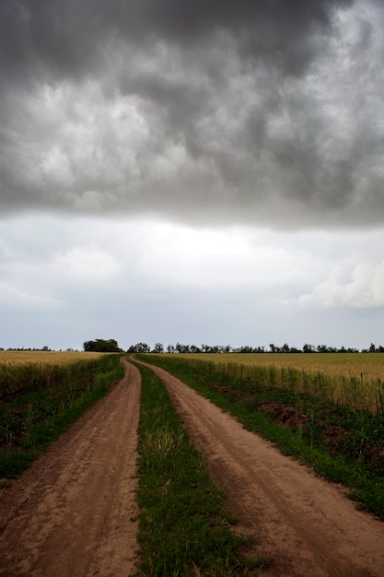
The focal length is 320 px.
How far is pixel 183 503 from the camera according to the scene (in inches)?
239

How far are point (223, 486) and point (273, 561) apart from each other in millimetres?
2615

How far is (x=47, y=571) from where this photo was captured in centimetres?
442

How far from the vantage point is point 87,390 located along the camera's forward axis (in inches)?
810

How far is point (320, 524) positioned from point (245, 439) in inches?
213

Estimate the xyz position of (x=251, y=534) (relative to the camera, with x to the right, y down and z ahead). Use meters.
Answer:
(0.99, 4.05, 5.26)

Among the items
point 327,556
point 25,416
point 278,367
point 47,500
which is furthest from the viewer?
point 278,367

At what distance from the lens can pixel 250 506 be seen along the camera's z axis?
6230mm

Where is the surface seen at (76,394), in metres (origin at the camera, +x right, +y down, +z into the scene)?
(-6.90, 6.37, 19.09)

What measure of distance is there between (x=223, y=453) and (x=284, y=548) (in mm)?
4553

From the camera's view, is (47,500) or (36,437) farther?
(36,437)

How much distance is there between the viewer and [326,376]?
16438mm

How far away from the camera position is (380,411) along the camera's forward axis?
11859 millimetres

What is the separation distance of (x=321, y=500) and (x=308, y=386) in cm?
1127

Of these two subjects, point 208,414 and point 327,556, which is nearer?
point 327,556

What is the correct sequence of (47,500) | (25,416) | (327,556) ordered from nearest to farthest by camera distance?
(327,556) < (47,500) < (25,416)

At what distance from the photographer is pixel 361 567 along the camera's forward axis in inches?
177

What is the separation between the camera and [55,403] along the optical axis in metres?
16.3

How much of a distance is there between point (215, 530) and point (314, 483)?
3.41m

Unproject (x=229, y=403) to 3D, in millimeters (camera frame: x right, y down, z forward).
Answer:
(2027, 6157, 17109)

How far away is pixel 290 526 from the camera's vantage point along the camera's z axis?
5.50m

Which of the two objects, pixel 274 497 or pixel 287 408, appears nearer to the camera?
pixel 274 497

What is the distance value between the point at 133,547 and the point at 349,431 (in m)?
8.00
